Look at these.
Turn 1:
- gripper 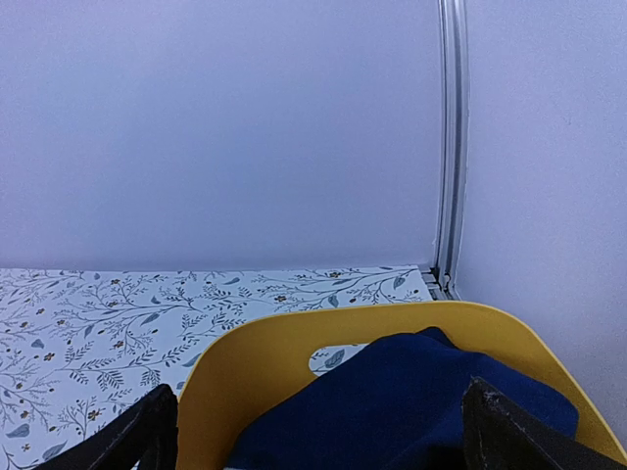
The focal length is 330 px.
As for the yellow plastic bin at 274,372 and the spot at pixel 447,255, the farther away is the spot at pixel 447,255.
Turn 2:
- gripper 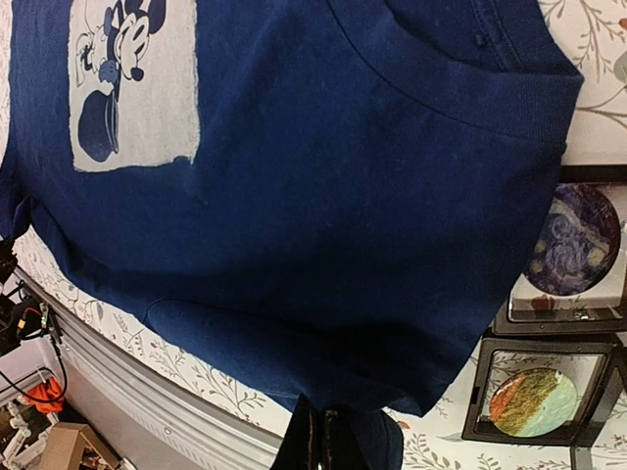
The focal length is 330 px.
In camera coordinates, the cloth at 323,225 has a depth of 154 mm.
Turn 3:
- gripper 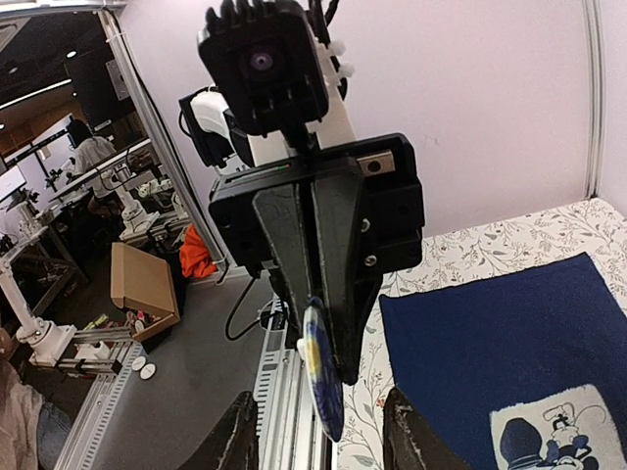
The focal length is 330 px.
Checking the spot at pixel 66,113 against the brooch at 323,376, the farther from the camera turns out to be the spot at pixel 66,113.
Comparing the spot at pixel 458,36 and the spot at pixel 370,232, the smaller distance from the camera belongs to the spot at pixel 370,232.
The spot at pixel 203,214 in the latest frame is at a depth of 800 mm.
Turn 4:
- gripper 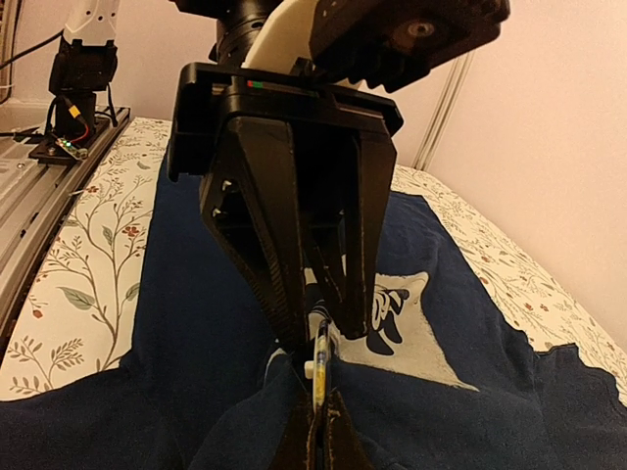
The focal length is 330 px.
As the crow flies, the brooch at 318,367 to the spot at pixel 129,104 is 688 mm.
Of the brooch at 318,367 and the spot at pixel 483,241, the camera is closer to the brooch at 318,367.
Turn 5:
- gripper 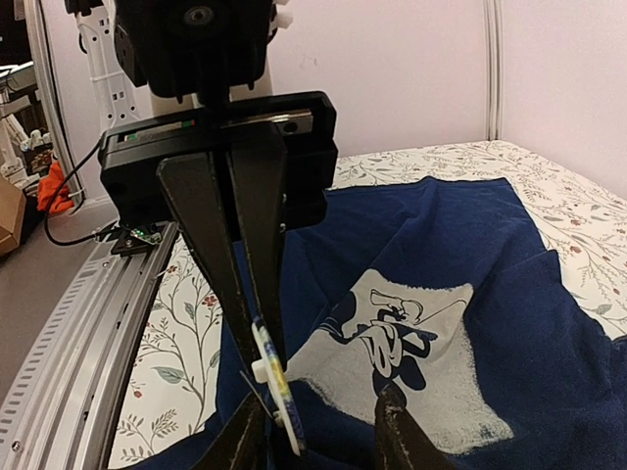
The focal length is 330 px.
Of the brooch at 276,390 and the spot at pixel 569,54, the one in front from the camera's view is the brooch at 276,390.
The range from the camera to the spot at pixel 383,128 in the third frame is 670 mm.
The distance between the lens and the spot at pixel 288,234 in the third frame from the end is 123 mm.
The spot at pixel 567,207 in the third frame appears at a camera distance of 653 mm.
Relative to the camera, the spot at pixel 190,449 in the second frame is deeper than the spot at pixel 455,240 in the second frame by 192 mm.
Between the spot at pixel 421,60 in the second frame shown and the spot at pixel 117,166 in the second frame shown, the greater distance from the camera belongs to the spot at pixel 117,166 in the second frame shown.
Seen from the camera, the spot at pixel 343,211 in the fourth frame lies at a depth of 140 mm.
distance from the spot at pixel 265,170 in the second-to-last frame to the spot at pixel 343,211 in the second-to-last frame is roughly 45 mm
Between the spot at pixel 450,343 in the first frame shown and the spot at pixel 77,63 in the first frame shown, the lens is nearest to the spot at pixel 450,343 in the first frame shown.
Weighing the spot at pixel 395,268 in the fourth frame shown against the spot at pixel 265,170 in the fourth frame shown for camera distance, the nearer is the spot at pixel 265,170 in the fourth frame shown.
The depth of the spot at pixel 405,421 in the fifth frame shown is 71 mm.
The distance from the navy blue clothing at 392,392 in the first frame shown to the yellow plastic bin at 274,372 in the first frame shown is 84 mm.
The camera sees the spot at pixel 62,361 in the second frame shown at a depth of 505 mm.
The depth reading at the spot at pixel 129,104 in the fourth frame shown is 577 mm.
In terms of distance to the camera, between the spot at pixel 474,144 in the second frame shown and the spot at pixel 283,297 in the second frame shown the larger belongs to the spot at pixel 283,297 in the second frame shown.
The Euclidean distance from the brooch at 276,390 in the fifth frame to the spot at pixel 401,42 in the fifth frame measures 741 mm.
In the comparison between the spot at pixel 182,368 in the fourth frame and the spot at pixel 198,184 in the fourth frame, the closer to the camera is the spot at pixel 182,368 in the fourth frame.
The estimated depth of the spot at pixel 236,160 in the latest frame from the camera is 112 mm.
